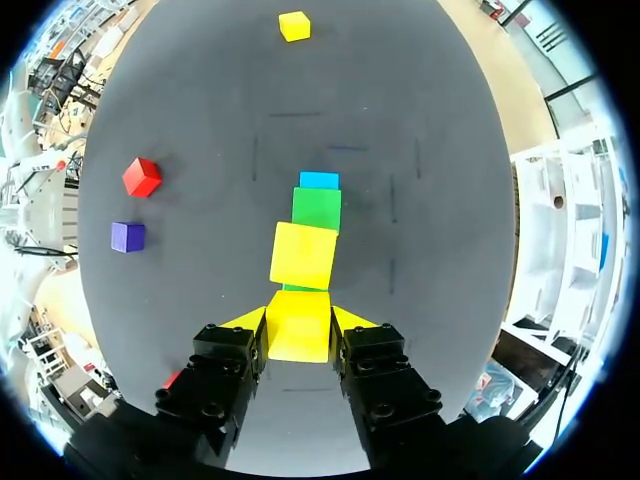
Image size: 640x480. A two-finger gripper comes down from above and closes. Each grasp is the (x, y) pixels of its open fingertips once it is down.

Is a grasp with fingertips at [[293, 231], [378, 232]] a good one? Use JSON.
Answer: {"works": false, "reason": "finger_hits_object"}

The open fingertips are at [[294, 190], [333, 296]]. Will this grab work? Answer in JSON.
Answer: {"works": true}

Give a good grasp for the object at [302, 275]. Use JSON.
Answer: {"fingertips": [[263, 242], [345, 255]]}

